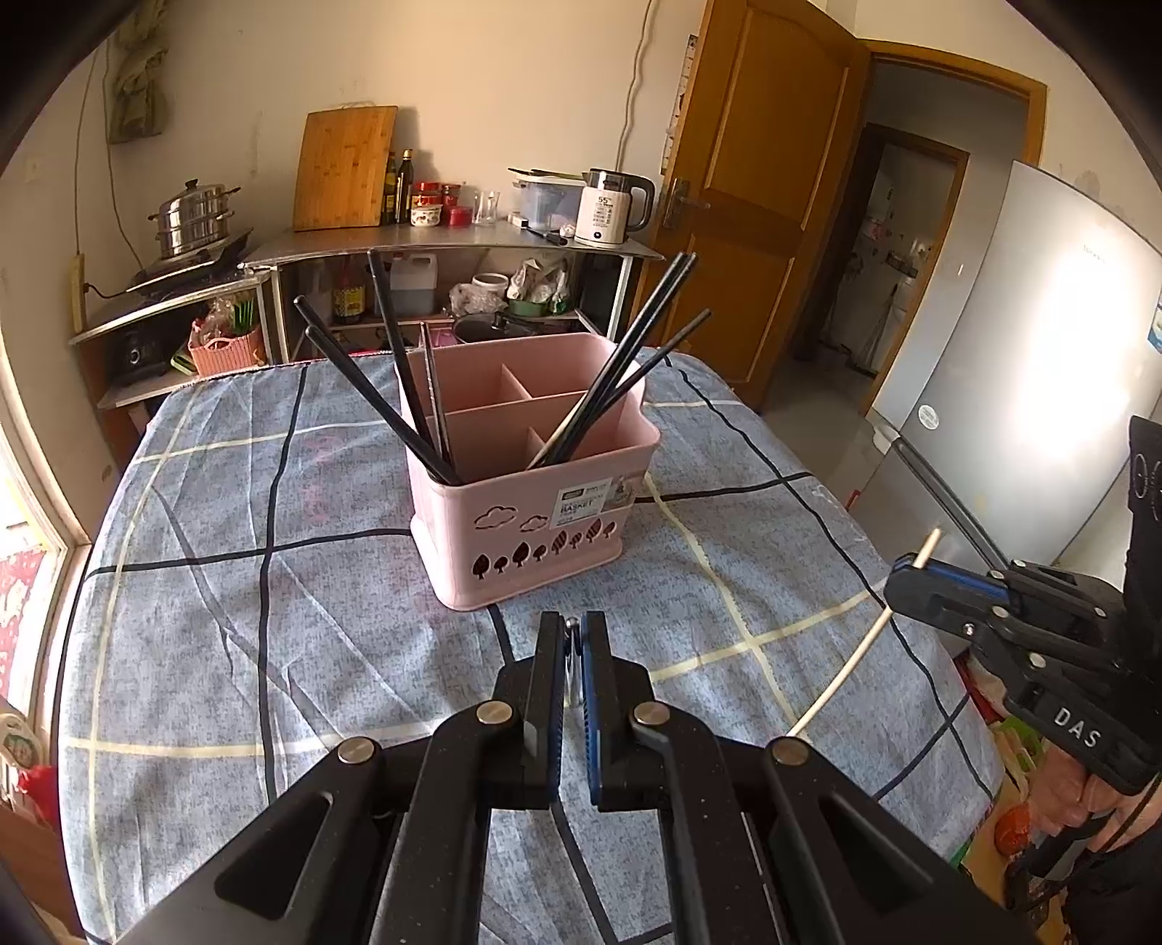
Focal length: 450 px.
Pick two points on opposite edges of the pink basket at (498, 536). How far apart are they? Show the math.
True size ≈ 17.2 cm
Opposite edges: (520, 338), (546, 583)
Size in the image = √((546 − 520)² + (583 − 338)²) = 246 px
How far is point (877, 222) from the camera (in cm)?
232.4
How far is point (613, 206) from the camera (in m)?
1.042
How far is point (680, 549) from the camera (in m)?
0.361
